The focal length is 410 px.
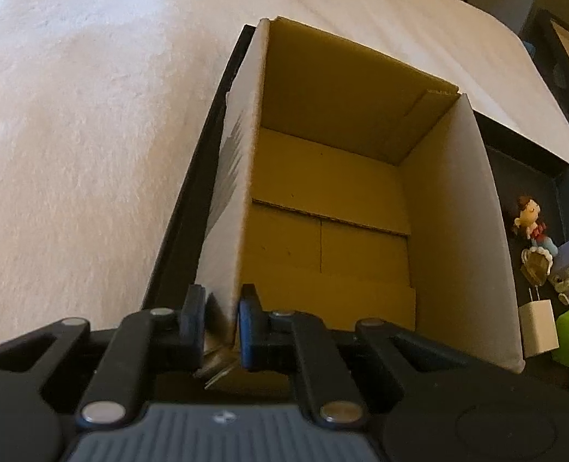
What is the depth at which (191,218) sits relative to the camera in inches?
10.24

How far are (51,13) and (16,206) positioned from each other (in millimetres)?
250

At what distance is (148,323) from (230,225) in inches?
2.86

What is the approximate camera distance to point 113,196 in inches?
9.93

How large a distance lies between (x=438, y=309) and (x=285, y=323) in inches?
6.89

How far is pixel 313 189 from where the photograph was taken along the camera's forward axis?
284 millimetres

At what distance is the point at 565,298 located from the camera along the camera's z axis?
1.116 feet

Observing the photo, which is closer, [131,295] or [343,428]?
[343,428]

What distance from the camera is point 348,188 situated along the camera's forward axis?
0.967 ft

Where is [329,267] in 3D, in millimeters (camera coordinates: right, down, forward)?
(29, 24, 263)

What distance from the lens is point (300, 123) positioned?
0.957ft

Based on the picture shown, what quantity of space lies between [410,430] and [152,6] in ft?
1.479

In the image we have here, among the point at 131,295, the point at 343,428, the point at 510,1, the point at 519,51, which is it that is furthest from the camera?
the point at 510,1

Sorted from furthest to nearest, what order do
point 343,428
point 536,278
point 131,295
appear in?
point 536,278 → point 131,295 → point 343,428

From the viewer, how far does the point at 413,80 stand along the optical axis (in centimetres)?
25.5

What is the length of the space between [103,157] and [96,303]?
0.355ft

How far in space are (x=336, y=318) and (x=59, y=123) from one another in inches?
9.60

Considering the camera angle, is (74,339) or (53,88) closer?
(74,339)

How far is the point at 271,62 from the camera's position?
9.78 inches

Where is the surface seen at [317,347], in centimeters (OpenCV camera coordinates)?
(0.8, 2.6, 8.7)

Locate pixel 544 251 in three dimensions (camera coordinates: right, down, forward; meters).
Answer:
(0.253, 0.025, 0.334)

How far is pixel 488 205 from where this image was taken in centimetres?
22.2

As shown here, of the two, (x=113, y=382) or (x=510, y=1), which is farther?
(x=510, y=1)
